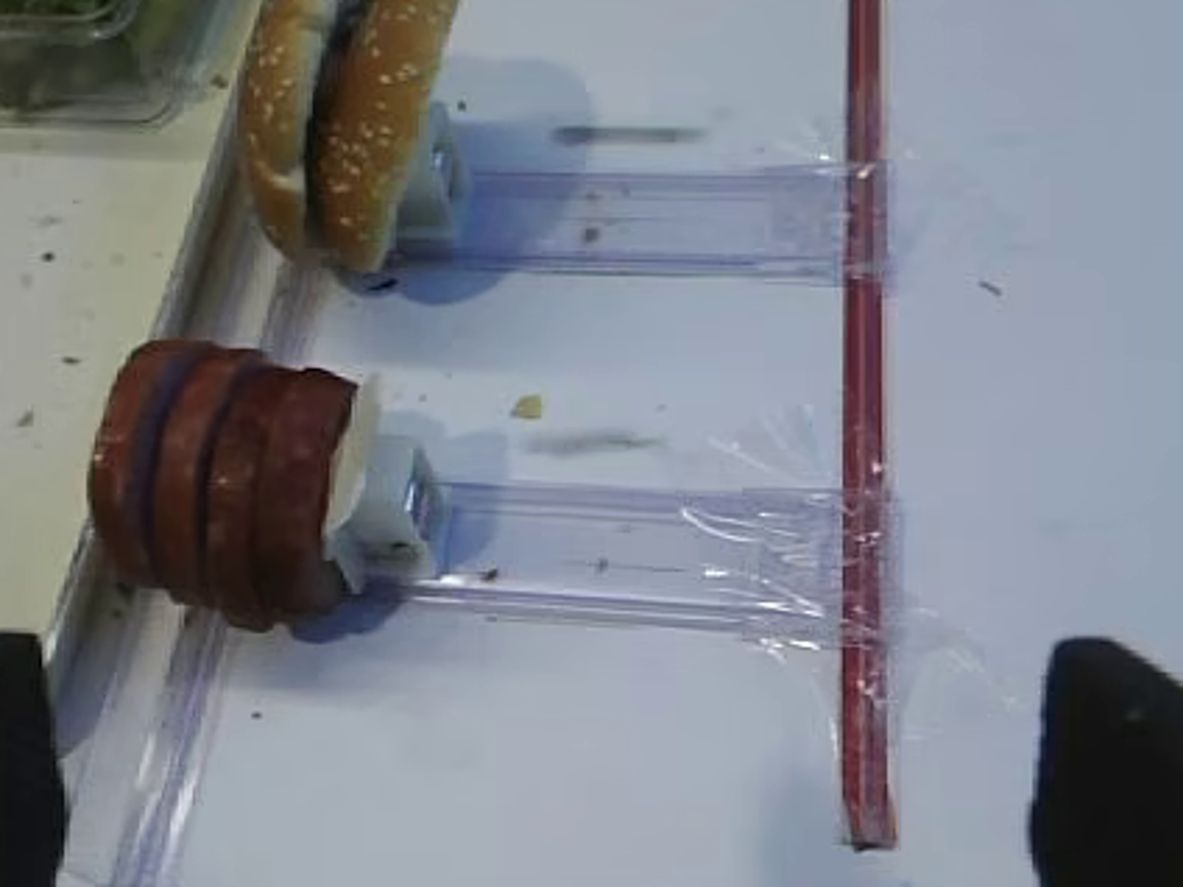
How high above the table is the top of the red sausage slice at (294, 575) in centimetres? About 5.7 cm
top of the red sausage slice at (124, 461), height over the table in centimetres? About 7.2 cm
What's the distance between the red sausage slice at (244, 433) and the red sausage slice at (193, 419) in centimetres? About 1.2 cm
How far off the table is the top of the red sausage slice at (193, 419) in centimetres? About 6.5 cm
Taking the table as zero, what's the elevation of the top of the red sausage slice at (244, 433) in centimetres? About 6.0 cm
